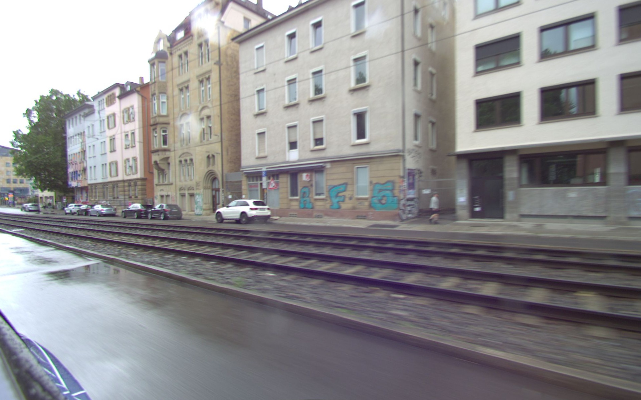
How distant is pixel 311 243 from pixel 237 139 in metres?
23.3

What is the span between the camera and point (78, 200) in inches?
2516

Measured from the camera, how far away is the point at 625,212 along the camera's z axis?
14560 mm

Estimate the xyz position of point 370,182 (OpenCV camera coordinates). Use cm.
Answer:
(337, -99, 2060)

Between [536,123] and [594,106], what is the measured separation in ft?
7.43

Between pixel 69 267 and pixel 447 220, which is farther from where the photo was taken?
pixel 447 220

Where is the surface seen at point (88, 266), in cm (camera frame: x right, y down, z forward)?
(-567, 164, 831)

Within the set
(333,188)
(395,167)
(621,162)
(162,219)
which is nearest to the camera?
(621,162)

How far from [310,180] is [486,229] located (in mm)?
12004

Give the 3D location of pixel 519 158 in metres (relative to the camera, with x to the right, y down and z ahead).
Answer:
(10.52, -2.03, 17.18)

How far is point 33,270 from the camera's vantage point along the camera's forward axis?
312 inches

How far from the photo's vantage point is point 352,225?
63.9 feet

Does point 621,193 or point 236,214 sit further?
point 236,214

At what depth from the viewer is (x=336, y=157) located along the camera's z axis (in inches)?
873

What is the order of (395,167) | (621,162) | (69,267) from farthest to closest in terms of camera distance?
1. (395,167)
2. (621,162)
3. (69,267)

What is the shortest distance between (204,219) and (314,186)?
13368 mm

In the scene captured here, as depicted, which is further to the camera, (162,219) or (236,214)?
(162,219)

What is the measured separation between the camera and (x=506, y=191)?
58.0ft

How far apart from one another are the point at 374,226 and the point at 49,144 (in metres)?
69.7

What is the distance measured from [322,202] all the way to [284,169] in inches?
169

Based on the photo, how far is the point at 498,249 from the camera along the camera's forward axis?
8.72m

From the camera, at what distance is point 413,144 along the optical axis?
21.0m

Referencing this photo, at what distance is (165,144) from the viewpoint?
39839 mm
